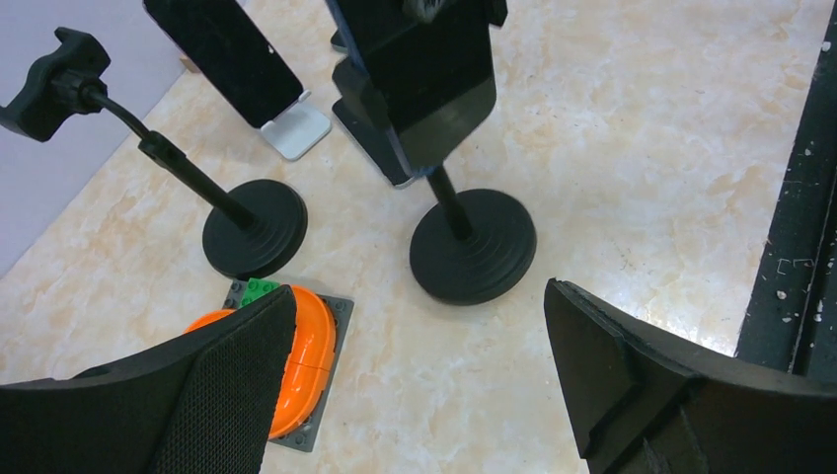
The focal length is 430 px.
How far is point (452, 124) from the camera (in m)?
0.218
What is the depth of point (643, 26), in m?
0.465
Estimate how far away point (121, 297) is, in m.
0.449
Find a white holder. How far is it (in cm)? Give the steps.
Location: (296, 131)
Endpoints: (274, 147), (318, 111)
Apparent size = √((318 - 274)² + (147 - 111)²) = 57 px
Actual size ≈ 6.6 cm
Depth = focal length × actual size / apparent size = 430 × 6.6 / 57 = 49.8 cm
